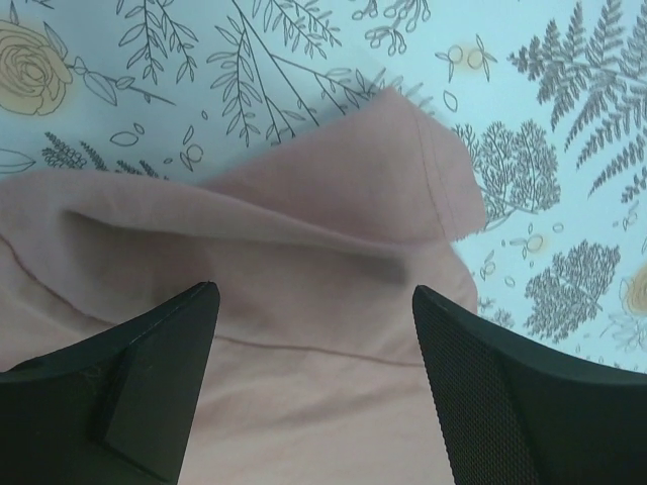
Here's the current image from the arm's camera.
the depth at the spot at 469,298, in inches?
7.7 inches.
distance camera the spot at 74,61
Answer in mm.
123 millimeters.
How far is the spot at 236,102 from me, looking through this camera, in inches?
5.5 inches.
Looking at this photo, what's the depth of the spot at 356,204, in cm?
16.0 centimeters.
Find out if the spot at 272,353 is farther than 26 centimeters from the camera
No.
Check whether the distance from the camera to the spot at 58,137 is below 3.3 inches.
No.
